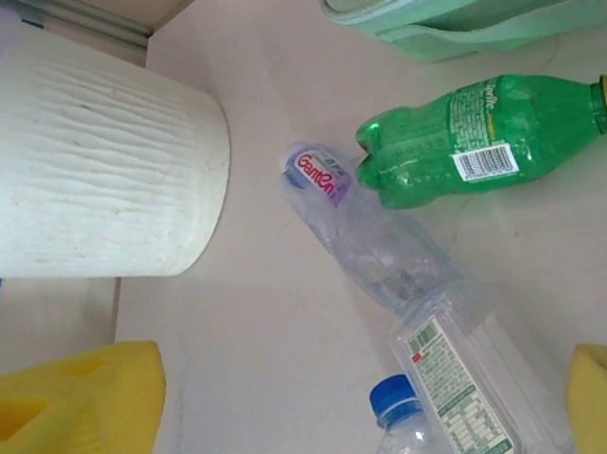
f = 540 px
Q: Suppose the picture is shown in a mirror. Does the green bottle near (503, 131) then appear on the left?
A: yes
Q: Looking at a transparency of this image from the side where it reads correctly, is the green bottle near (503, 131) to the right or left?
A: right
